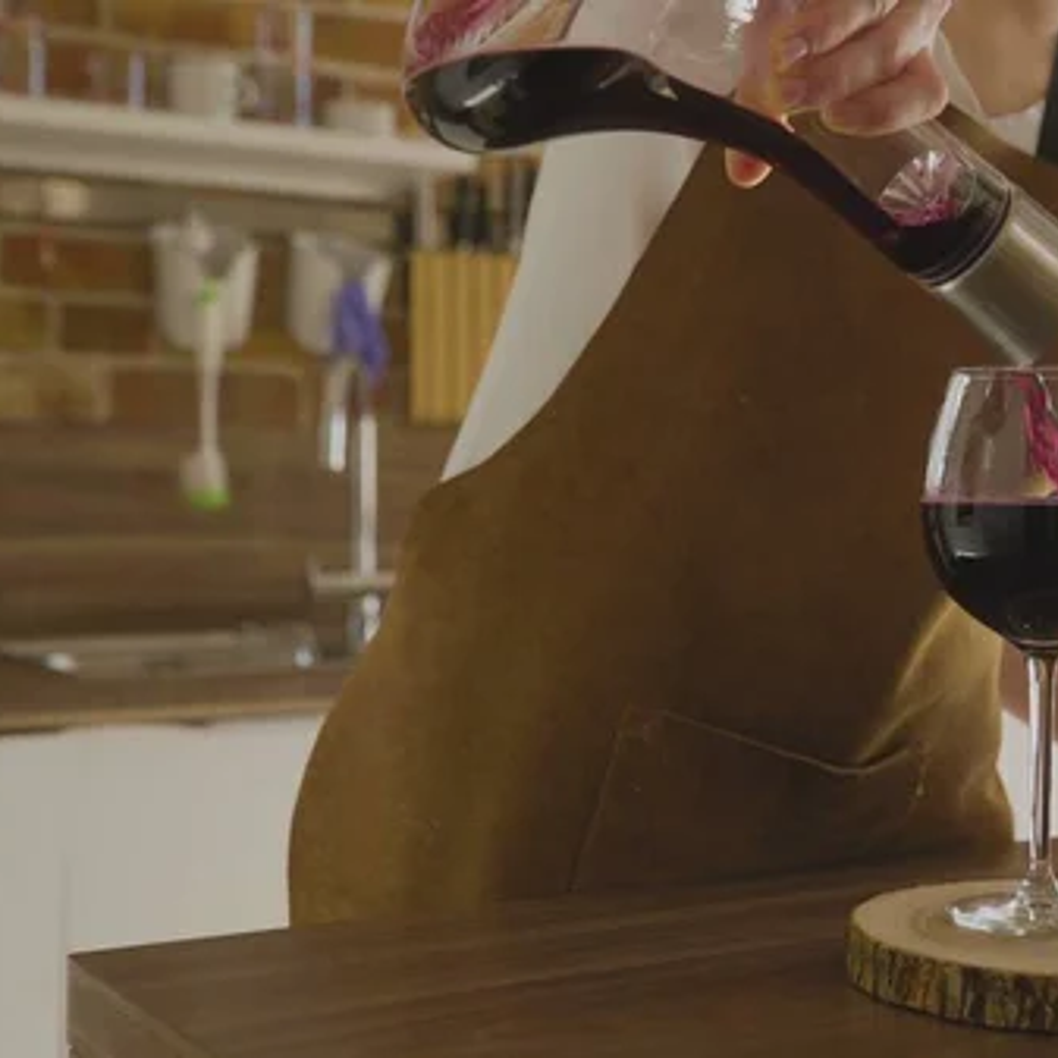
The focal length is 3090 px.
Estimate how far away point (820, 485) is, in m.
1.502
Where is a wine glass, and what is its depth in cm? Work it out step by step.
Location: (1040, 557)
Edges: (1040, 933), (1047, 368)
Apparent span = sqrt((1047 - 1040)^2 + (933 - 368)^2) = 565 px
Actual span: about 22.0 cm
Distance = focal length * actual span / apparent span = 3090 * 22.0 / 565 = 120.3 cm
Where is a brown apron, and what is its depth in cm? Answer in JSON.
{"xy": [689, 588], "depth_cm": 148.2}
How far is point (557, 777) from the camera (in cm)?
147.7
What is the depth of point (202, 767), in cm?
218.5
